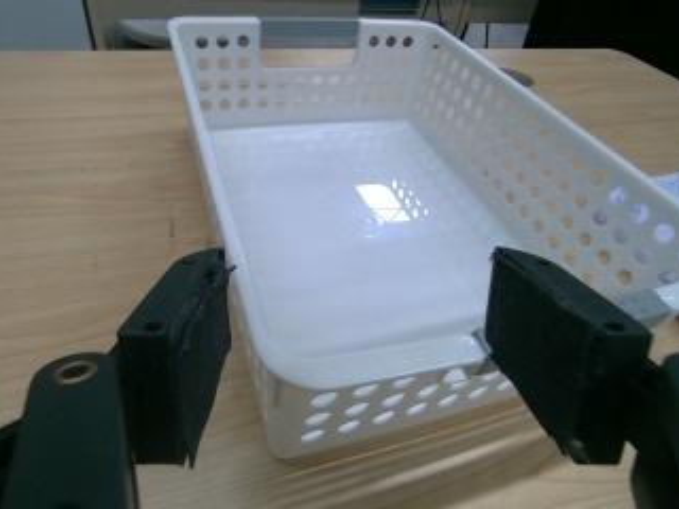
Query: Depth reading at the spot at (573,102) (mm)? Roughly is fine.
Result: Looks like 511 mm.
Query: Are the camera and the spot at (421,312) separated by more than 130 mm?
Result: Yes
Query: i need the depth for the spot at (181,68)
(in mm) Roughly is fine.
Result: It's roughly 250 mm from the lens.
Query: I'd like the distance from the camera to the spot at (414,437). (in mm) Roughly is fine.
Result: About 205 mm from the camera.
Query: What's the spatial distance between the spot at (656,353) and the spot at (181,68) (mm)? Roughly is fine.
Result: Somewhere around 307 mm.
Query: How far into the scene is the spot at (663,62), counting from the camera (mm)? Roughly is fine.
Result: Looks like 1109 mm.
